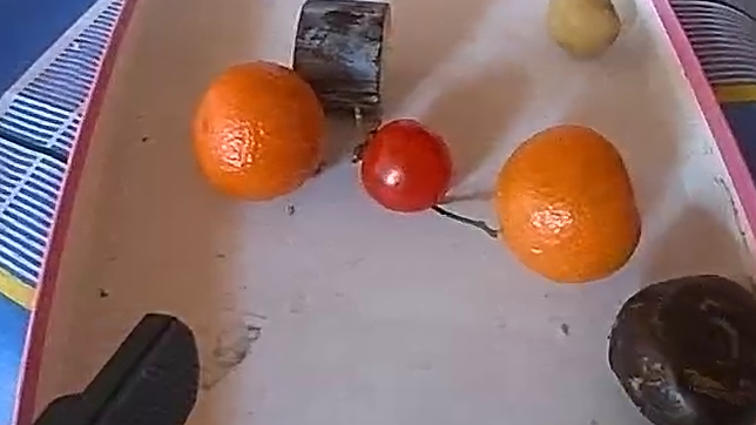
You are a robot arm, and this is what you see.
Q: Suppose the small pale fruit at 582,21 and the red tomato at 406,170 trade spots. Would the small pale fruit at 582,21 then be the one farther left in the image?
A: yes
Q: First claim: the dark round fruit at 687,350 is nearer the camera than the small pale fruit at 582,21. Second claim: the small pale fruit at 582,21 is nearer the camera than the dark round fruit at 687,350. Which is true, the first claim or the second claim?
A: the first claim
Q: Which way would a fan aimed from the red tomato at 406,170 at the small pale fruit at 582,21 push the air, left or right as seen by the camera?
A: right
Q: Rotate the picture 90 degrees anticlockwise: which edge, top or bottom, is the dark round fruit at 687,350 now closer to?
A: top
